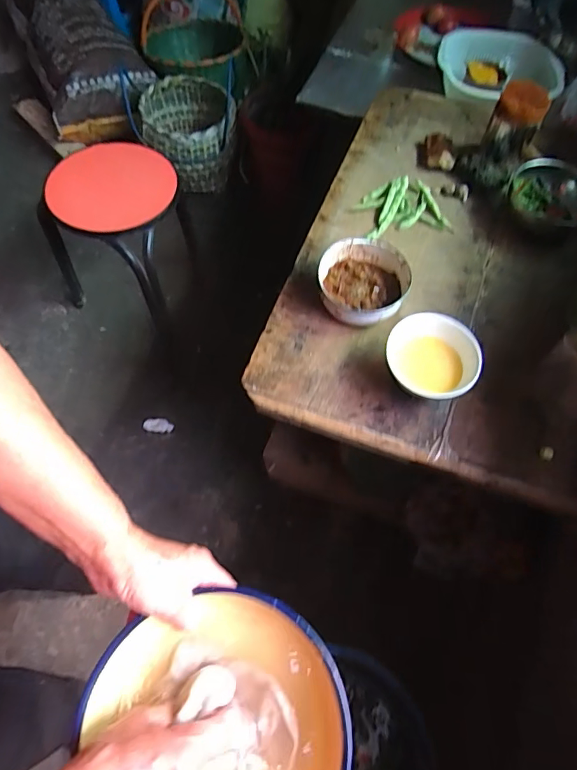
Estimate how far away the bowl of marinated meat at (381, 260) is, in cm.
74.5
